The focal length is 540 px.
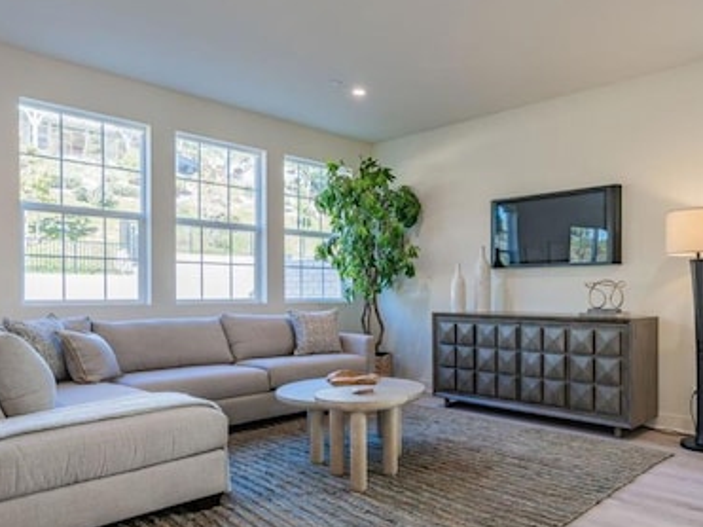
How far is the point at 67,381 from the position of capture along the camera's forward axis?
386 cm

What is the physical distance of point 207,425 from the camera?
268cm

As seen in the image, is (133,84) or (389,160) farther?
(389,160)

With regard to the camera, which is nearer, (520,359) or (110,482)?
(110,482)

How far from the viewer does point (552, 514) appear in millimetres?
2330

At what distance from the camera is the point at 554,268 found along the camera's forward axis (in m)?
4.49

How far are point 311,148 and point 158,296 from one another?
6.92ft

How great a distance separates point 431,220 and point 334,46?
2.25 m

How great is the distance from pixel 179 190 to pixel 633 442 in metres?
4.15

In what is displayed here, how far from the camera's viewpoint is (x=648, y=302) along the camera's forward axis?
3842mm

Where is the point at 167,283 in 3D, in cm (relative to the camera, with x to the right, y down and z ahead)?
(-148, 19, 490)

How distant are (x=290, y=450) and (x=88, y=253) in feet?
7.51

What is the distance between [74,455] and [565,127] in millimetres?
4084

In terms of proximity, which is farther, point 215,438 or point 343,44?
point 343,44

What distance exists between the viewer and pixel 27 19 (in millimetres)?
3829

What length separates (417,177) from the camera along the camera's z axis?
578 cm

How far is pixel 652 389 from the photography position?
12.0 feet

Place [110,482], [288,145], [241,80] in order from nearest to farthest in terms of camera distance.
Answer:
[110,482], [241,80], [288,145]

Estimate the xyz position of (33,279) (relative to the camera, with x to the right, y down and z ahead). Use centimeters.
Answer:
(-221, 14, 436)

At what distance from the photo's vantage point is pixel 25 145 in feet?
14.4

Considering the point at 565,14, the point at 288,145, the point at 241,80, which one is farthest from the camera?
the point at 288,145

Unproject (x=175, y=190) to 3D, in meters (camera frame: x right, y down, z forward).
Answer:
(-1.42, -0.59, 4.99)

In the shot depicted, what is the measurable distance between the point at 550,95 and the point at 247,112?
2744 mm
